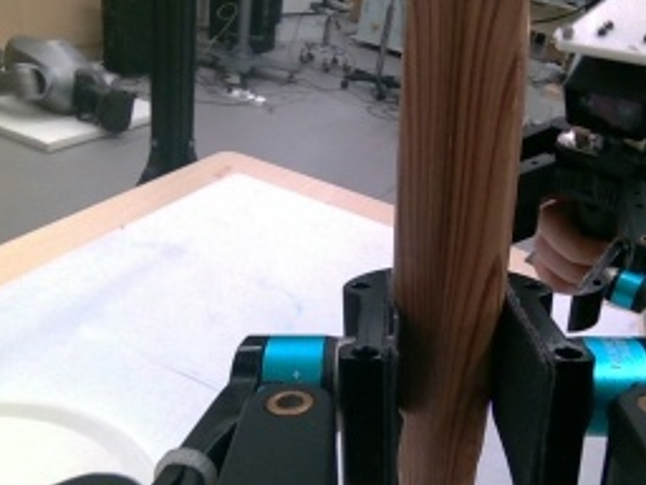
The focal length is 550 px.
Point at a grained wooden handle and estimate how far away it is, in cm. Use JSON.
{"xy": [468, 21], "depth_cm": 7.3}
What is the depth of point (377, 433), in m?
0.08
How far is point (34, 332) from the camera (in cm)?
38.2
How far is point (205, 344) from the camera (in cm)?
41.0
